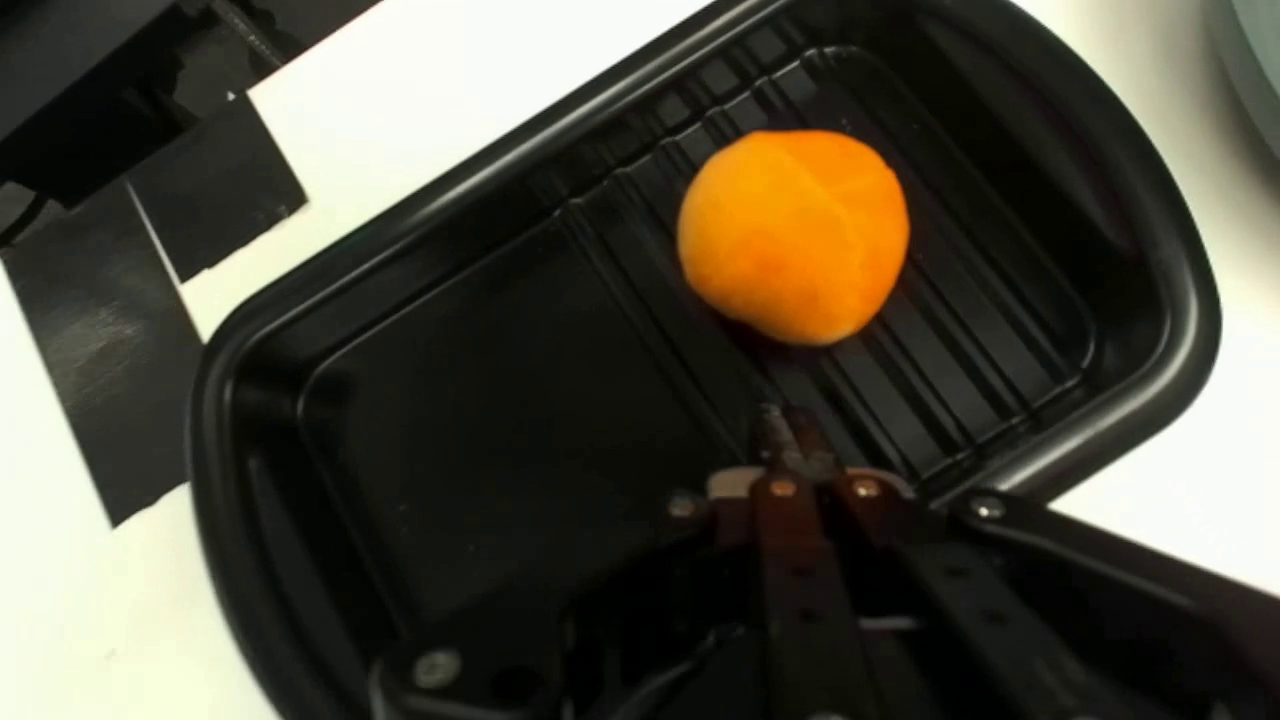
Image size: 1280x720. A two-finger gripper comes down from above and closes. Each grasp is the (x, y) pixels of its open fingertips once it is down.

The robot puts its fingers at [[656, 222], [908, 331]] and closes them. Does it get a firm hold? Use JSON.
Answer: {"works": true}

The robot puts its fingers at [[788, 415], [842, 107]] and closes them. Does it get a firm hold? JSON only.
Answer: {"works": true}

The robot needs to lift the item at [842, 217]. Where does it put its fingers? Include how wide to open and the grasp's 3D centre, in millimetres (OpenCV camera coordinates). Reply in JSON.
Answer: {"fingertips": [[649, 226], [942, 273]], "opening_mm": 78, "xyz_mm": [40, -30, 197]}

